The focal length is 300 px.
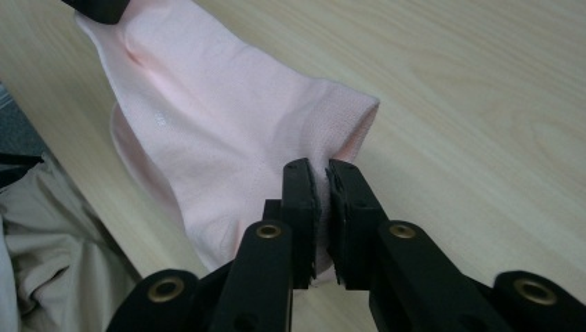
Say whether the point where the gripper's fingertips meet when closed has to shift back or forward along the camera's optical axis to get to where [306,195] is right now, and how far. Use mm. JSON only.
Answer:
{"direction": "back", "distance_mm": 33}

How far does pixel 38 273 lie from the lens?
24.7 cm

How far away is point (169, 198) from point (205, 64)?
4.05 inches

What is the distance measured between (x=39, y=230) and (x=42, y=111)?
107mm

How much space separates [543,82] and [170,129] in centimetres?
25.6

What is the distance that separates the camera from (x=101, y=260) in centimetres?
24.5

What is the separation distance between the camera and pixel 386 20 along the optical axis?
250 millimetres

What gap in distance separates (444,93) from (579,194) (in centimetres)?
10.4

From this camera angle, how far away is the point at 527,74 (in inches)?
8.69

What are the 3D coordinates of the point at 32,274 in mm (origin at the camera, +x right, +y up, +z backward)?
(-215, -90, -246)

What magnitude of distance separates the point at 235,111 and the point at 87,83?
212 mm

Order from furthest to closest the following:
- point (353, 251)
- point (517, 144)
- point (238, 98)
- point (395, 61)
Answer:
point (395, 61), point (517, 144), point (238, 98), point (353, 251)

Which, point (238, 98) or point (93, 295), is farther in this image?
point (93, 295)

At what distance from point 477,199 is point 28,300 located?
1.139 ft

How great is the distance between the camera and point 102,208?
0.706 ft

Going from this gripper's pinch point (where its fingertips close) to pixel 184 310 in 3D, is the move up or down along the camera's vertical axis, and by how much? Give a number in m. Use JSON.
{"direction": "down", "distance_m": 0.019}

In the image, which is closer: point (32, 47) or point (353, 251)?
point (353, 251)

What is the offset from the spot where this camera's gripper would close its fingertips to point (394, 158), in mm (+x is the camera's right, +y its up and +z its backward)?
(61, 12, -94)

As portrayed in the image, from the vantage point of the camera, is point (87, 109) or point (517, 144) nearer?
point (517, 144)

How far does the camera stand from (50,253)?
25.1cm

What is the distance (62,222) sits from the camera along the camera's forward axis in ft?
0.89

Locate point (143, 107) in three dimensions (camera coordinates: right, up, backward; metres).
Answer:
(-0.060, 0.024, -0.120)

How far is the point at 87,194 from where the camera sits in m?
0.22

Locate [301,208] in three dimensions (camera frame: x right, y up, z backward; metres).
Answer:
(0.002, -0.011, -0.075)

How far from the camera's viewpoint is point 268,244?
6.6 centimetres

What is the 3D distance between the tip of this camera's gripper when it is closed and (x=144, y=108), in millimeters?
75

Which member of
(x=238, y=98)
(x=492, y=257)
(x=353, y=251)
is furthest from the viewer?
(x=492, y=257)
